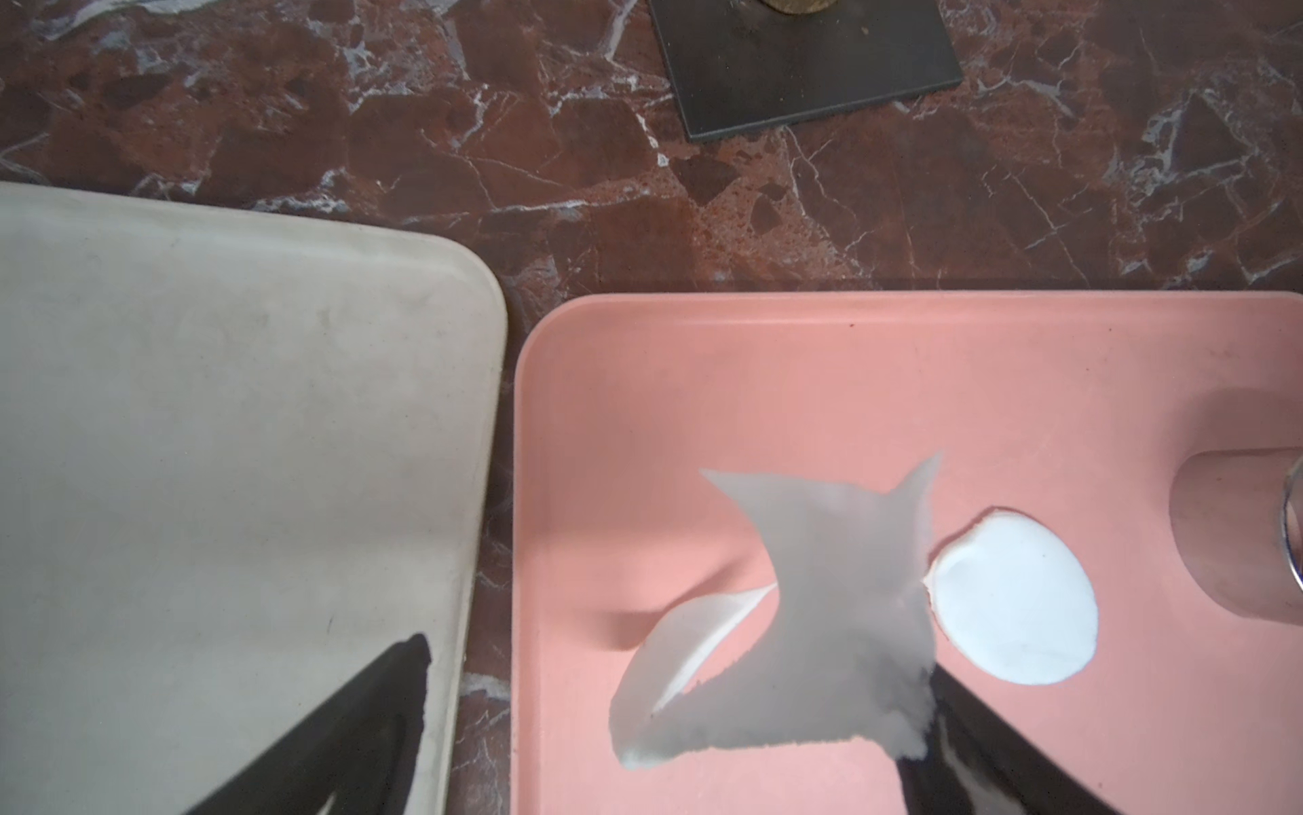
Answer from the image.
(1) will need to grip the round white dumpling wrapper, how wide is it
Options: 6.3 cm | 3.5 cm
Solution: 6.3 cm
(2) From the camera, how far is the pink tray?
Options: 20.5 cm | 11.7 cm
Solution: 20.5 cm
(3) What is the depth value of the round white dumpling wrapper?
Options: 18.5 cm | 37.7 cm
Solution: 18.5 cm
